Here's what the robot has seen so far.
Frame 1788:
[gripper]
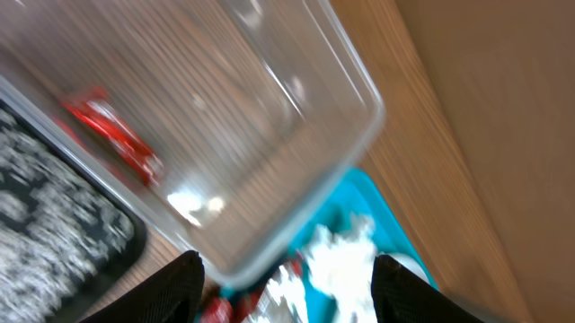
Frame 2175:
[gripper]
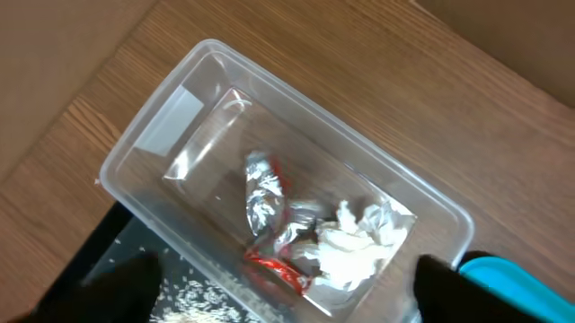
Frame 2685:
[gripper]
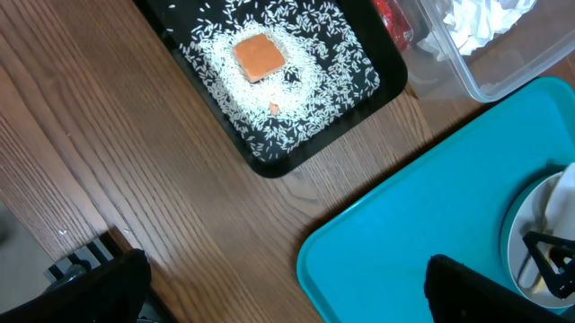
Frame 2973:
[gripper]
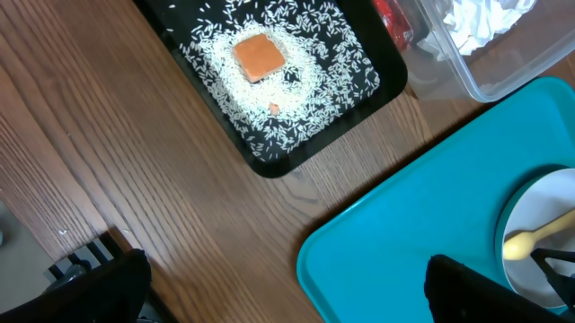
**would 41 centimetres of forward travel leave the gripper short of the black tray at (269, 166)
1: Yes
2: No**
2

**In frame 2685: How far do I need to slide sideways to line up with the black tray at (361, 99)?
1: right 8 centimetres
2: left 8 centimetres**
1

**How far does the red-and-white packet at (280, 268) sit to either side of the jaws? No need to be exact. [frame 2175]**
left 1 centimetre

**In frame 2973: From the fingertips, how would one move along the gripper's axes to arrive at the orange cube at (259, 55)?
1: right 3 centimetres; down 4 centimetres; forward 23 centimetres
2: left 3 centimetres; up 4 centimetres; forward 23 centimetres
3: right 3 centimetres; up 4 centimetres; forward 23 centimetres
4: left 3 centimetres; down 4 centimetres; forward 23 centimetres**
2

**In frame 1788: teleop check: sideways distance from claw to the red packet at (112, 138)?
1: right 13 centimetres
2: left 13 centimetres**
2

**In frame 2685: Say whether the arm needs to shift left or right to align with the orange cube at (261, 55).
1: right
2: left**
2

